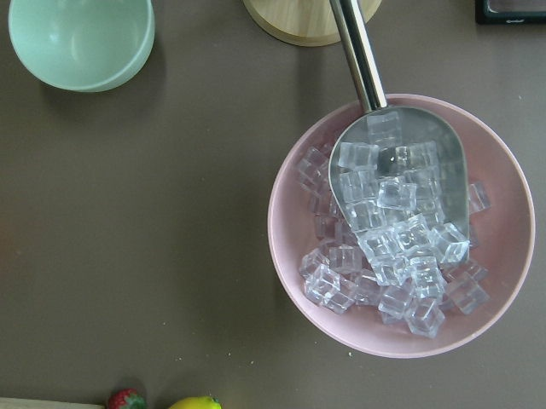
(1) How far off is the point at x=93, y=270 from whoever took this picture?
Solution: 0.410 meters
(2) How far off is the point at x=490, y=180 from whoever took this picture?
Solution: 0.326 meters
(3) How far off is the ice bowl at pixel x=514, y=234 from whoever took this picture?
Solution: 0.310 meters
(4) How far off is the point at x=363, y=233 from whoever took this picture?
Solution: 0.311 meters
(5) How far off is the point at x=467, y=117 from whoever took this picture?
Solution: 0.299 meters
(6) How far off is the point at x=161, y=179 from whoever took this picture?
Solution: 0.409 meters
